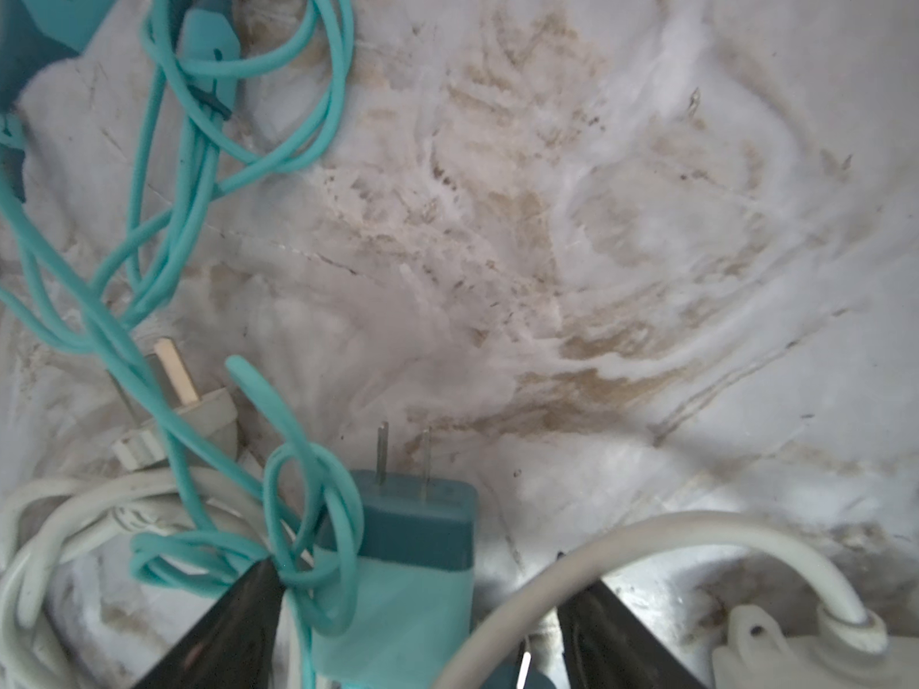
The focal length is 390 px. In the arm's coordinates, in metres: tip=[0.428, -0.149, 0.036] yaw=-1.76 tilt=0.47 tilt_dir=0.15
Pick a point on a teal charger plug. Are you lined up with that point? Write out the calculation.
Teal charger plug: pixel (406, 633)
Where the gripper would land: (417, 576)
Gap right in the image ≈ -0.002 m
Gap up in the image ≈ -0.011 m
Image right, in the arm's axes = (cos(yaw), sin(yaw)) = (cos(-1.76), sin(-1.76)) = (-0.188, -0.982)
Image up, in the arm's axes = (-sin(yaw), cos(yaw)) = (0.982, -0.188)
Move = gap right · image right + gap up · image up = -0.002 · (-0.188, -0.982) + (-0.011) · (0.982, -0.188) = (-0.010, 0.004) m
Goal = tip + move = (0.428, -0.149) + (-0.010, 0.004) = (0.418, -0.145) m
Length of the move = √((-0.010)² + 0.004²) = 0.011 m
Lined up (within 0.02 m)? 0.011 < 0.02, so yes
